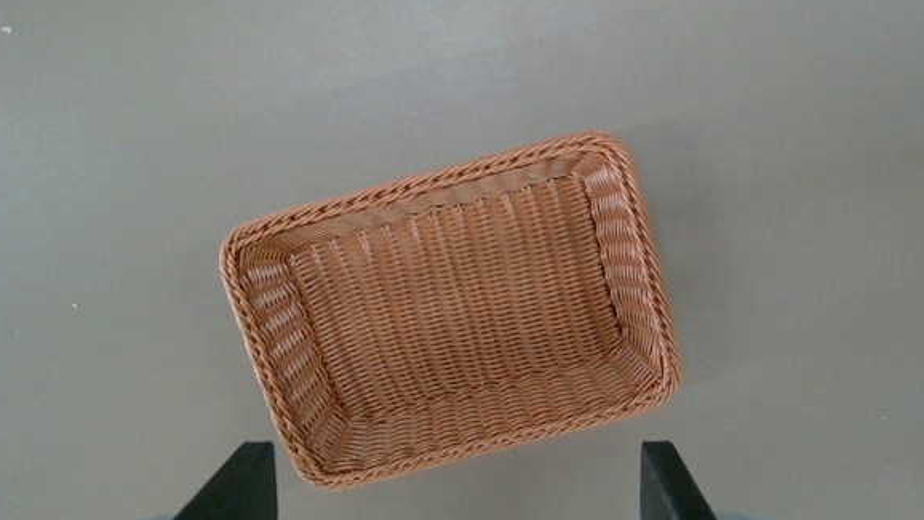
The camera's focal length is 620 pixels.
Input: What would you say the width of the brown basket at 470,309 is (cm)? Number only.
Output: 23.9
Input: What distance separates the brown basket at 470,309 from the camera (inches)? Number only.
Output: 22.4
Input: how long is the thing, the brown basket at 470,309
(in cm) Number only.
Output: 34.4
